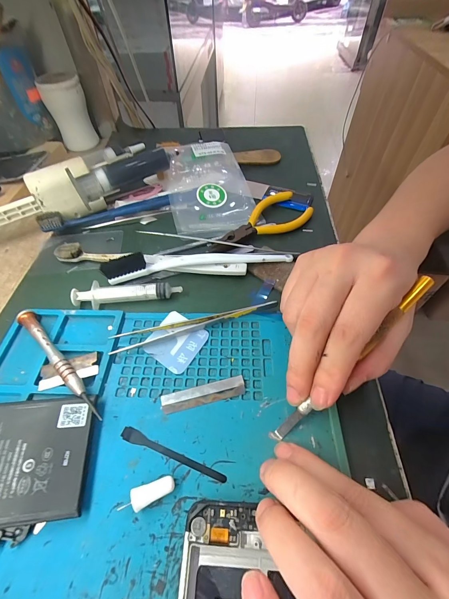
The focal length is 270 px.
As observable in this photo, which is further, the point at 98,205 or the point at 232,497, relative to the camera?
the point at 98,205

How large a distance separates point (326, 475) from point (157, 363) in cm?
12.7

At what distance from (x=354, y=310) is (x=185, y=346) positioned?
0.121m

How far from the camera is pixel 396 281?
0.510 feet

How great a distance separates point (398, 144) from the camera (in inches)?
25.94

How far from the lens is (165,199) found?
303 mm

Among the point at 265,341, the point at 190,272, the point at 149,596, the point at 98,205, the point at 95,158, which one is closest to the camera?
the point at 149,596

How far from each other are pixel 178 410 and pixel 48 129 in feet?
1.413

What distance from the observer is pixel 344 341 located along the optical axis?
15.5 cm

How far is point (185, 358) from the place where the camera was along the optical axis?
0.670ft

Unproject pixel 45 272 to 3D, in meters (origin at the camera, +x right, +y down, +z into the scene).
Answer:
(-0.171, -0.025, 0.261)

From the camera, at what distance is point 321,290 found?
16.7cm

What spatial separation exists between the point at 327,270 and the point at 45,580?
0.223 meters

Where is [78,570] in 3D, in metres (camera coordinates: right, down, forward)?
(-0.074, 0.136, 0.138)

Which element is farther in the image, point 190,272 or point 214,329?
point 190,272

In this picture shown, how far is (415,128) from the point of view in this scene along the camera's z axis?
24.33 inches

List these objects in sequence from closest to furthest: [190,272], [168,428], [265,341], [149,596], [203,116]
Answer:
1. [149,596]
2. [168,428]
3. [265,341]
4. [190,272]
5. [203,116]

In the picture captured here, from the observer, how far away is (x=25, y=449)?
0.160m

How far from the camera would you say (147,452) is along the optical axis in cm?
16.8

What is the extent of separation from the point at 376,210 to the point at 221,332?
0.753 m

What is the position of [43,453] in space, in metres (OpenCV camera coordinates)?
(-0.106, 0.090, 0.159)

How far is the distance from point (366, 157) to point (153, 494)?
3.302 ft

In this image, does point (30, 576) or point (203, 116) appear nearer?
point (30, 576)
